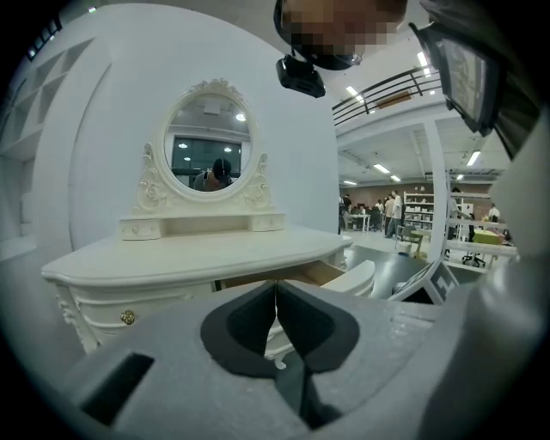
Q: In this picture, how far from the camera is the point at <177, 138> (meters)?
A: About 0.488 m from the camera.
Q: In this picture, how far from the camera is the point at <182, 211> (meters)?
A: About 0.514 m from the camera.
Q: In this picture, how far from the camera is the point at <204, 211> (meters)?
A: About 0.562 m from the camera.
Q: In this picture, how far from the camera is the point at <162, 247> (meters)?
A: About 0.317 m from the camera.
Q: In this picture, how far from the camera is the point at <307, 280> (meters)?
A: About 0.442 m from the camera.
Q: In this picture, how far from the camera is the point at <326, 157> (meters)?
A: About 0.987 m from the camera.
